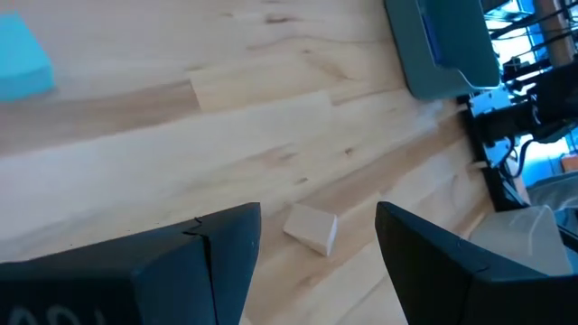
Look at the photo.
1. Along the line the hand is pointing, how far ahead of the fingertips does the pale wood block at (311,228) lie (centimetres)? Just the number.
12.5
